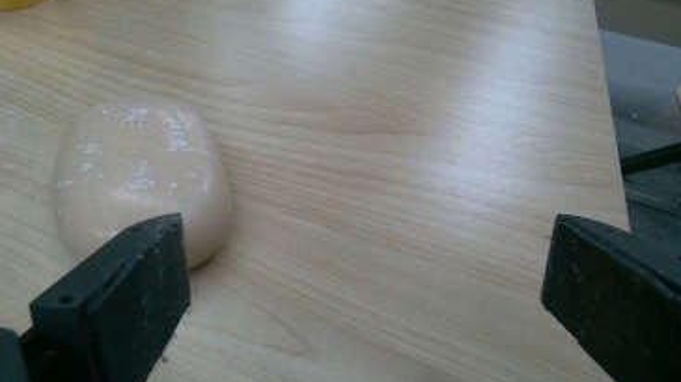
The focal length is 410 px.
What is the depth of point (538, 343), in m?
0.131
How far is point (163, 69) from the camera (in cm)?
23.5
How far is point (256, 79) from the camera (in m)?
0.235
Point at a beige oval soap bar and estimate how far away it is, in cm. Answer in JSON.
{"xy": [140, 164], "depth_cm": 13.6}
